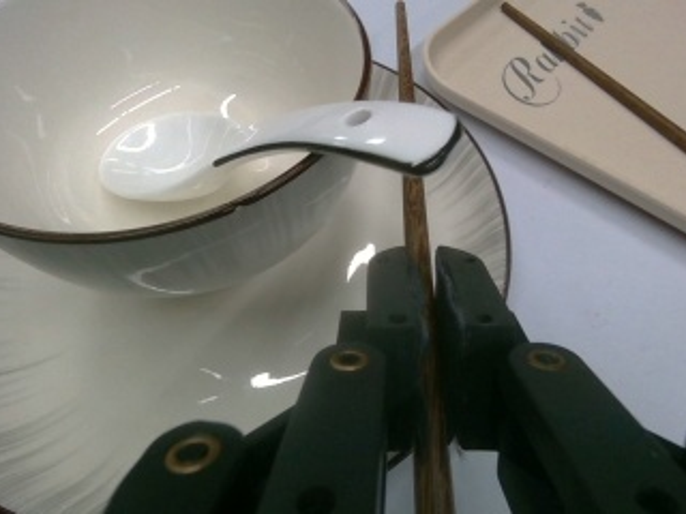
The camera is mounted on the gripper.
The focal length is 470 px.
[request] Where along the depth axis is the white ceramic spoon located at 277,133, counting from the camera? Round it. Use a full sentence.
[reply] The white ceramic spoon located at 277,133 appears at a camera distance of 11 centimetres.
[request] What's the camera's distance to the white ribbed plate located at 61,363? Round it. Use a full sentence.
[reply] Along the camera's viewing axis, the white ribbed plate located at 61,363 is 15 centimetres out.
[request] Find which of the white brown-rimmed bowl located at 123,123 and point 18,485 lies farther from the camera. Use a full sentence.
[reply] Of the white brown-rimmed bowl located at 123,123 and point 18,485, the one farther from the camera is the white brown-rimmed bowl located at 123,123.
[request] How far is point 142,384 from where the picture was taken? Round it. Use a full sentence.
[reply] The camera depth at point 142,384 is 15 centimetres.
[request] how far apart the white brown-rimmed bowl located at 123,123 and point 485,54
Round it. Use a full sentence.
[reply] The actual distance between the white brown-rimmed bowl located at 123,123 and point 485,54 is close to 18 centimetres.
